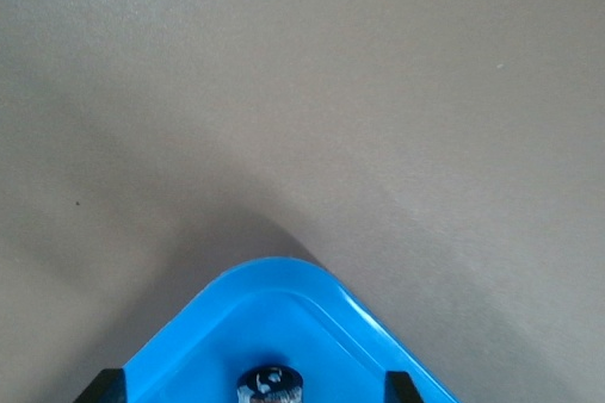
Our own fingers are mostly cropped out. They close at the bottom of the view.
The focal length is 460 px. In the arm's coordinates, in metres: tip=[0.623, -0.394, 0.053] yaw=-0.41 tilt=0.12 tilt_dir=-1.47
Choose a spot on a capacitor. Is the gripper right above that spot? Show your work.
Capacitor: at (271, 388)
Spot straight below the gripper: (255, 332)
Gap right in the picture ≈ 0.007 m
Gap up in the picture ≈ -0.018 m
Picture right, in the arm's axes = (cos(yaw), sin(yaw)) = (cos(-0.41), sin(-0.41)) = (0.917, -0.399)
Picture up, in the arm's axes = (-sin(yaw), cos(yaw)) = (0.399, 0.917)
Move = gap right * picture right + gap up * picture up = 0.007 * (0.917, -0.399) + (-0.018) * (0.399, 0.917) = (-0.001, -0.019) m
New position = tip + move = (0.623, -0.394) + (-0.001, -0.019) = (0.622, -0.413) m
Length of the move = sqrt((-0.001)^2 + (-0.019)^2) = 0.019 m
Lined up (within 0.02 m)? 0.019 < 0.02, so yes
